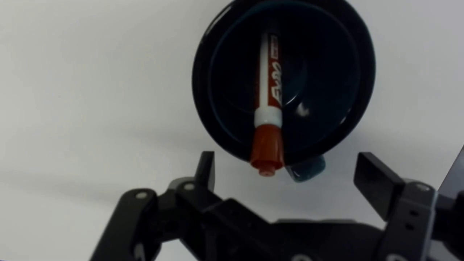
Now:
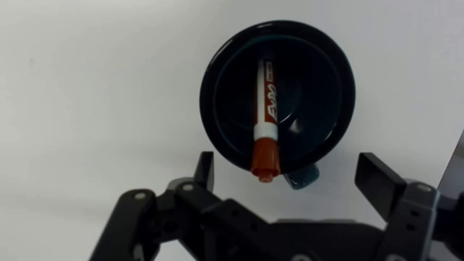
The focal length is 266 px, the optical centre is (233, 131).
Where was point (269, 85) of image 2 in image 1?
[274, 63]
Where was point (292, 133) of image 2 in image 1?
[298, 118]
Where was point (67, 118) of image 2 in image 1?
[43, 95]
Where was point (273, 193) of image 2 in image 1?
[272, 182]
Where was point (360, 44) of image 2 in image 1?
[376, 20]
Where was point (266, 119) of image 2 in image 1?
[269, 103]
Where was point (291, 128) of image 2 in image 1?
[297, 113]
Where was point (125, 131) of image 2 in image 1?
[109, 111]
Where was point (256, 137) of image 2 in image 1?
[257, 124]
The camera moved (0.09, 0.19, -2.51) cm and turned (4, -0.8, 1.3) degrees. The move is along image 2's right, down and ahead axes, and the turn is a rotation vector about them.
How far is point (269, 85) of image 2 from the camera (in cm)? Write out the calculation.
Same point in image 1: (274, 63)
Lens distortion: small
Corrected for the turn = (274, 63) rotated by (-4, 0.8, -1.3) degrees = (276, 81)
Shift in x = 276 - 269 = 7 px, too small to triangulate
Depth by eye: about 20.0 cm
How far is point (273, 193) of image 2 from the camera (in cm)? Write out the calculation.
Same point in image 1: (272, 182)
Lens distortion: small
Corrected for the turn = (272, 182) rotated by (-4, 0.8, -1.3) degrees = (278, 201)
Shift in y = 201 - 193 = 8 px, too small to triangulate
Depth by eye: about 29.2 cm
